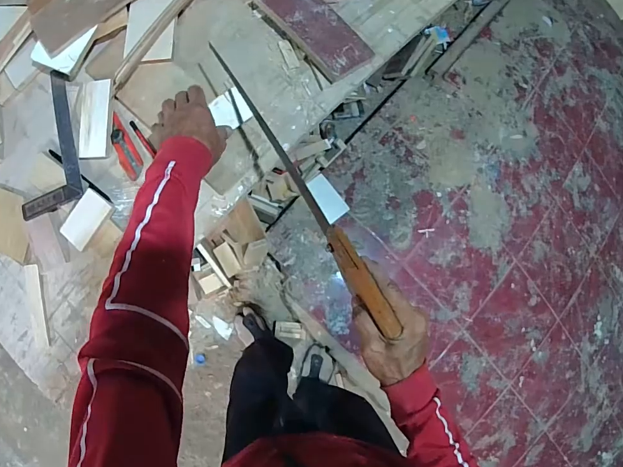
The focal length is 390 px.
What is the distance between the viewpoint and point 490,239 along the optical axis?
123.7cm

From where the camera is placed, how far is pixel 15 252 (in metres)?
0.519

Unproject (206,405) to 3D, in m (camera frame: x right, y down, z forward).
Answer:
(-0.350, 0.588, 1.218)

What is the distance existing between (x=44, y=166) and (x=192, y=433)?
3.492 ft

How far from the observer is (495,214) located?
124.6cm

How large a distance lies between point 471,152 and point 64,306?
4.104 feet

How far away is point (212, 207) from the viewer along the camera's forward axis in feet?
1.826

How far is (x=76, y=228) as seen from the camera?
50.2 cm

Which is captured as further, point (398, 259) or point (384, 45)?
point (398, 259)

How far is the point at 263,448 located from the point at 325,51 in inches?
23.59

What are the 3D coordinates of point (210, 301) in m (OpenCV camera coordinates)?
(-0.330, 0.221, 1.243)

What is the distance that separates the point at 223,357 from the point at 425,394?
1.021 m

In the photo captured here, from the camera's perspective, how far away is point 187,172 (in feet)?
1.352

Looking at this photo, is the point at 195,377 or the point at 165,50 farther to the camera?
the point at 195,377

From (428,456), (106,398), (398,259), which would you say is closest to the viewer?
(106,398)

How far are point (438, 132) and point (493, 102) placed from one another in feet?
0.935

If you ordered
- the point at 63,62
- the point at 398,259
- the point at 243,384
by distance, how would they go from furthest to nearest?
the point at 398,259 > the point at 243,384 > the point at 63,62

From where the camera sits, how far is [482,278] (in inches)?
48.24

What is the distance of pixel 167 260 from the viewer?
1.154 ft

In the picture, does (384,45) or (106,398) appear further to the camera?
(384,45)

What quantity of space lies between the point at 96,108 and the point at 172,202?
0.920ft

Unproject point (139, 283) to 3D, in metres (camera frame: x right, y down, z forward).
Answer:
(-0.152, 0.043, 0.322)

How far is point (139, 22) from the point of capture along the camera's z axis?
51.4cm
